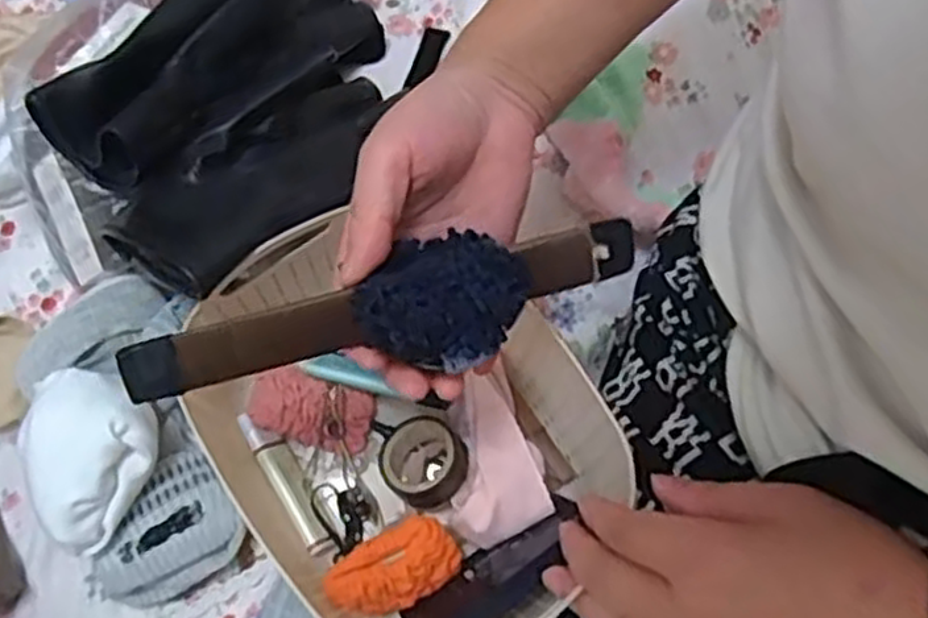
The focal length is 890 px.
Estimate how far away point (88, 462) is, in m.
0.426
